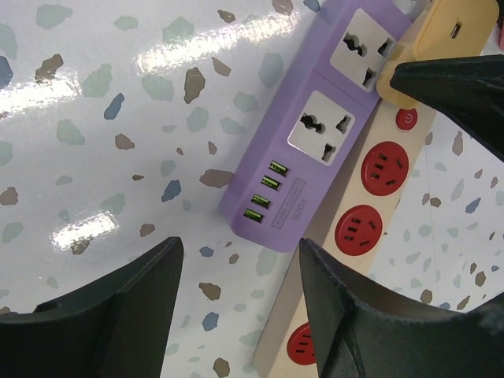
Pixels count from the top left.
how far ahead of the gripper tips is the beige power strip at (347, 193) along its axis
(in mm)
51 millimetres
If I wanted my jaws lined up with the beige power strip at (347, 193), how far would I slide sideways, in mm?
Right: 67 millimetres
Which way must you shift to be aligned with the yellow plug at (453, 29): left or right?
Right
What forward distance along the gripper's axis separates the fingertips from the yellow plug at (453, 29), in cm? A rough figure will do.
6 centimetres
